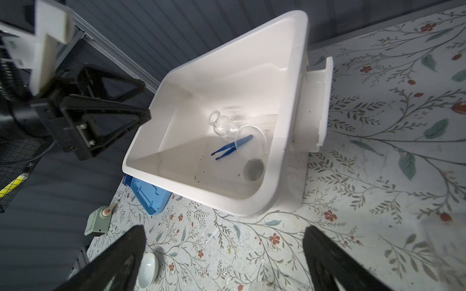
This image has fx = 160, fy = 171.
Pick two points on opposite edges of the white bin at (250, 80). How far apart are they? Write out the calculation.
Real size: about 23.4 cm
Opposite edges: (204, 204), (274, 18)
Apparent size = sqrt((274 - 204)^2 + (204 - 18)^2) = 199 px
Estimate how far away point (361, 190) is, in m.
0.226
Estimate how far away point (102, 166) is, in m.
0.710
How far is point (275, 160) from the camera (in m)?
0.135
